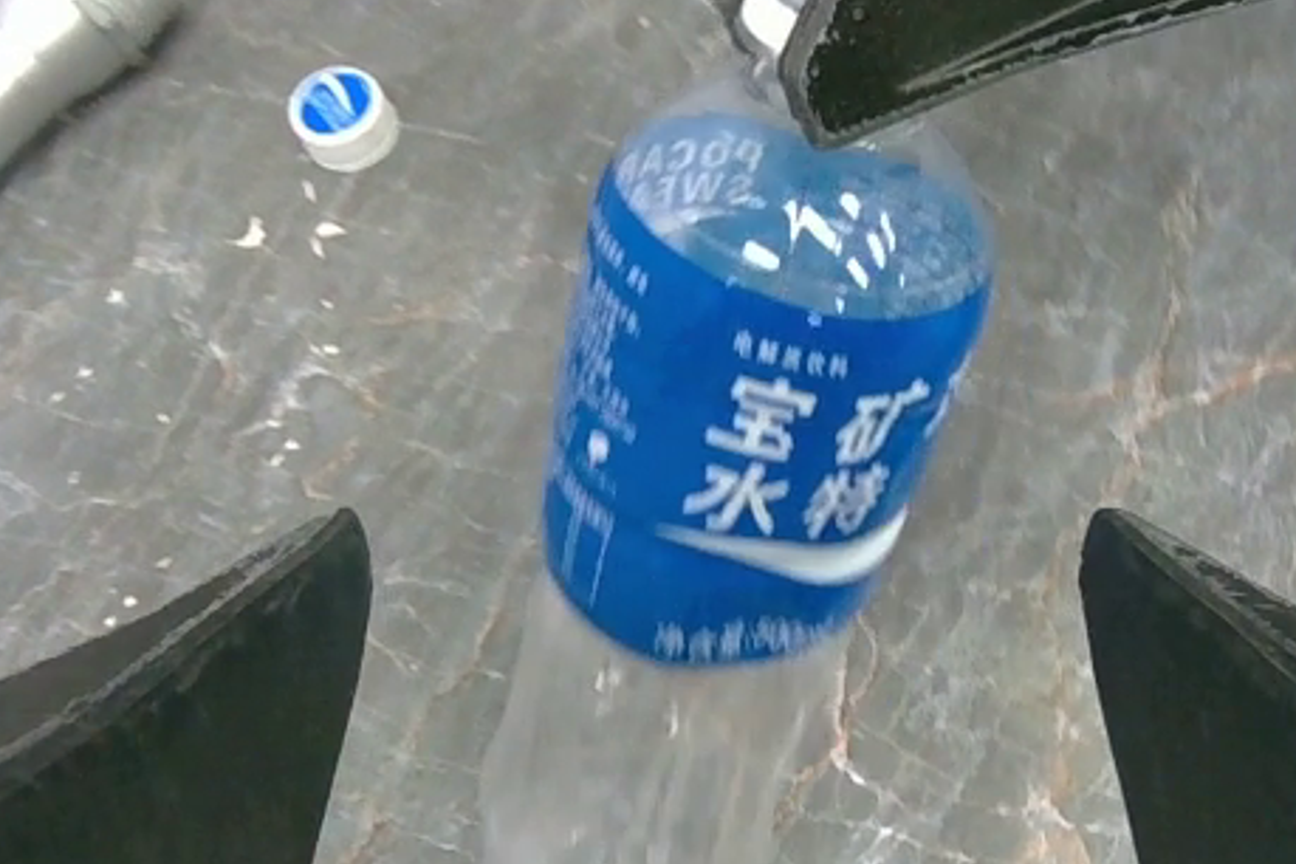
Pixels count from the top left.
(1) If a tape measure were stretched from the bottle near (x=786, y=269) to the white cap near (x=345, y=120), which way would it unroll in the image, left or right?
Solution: Left.
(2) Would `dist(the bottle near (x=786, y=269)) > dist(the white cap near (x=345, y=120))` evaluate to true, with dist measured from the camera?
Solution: No.
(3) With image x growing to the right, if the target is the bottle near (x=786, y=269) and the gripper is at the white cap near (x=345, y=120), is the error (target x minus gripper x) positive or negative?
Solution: Positive.
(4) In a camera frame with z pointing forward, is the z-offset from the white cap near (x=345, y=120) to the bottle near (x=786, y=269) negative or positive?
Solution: Negative.
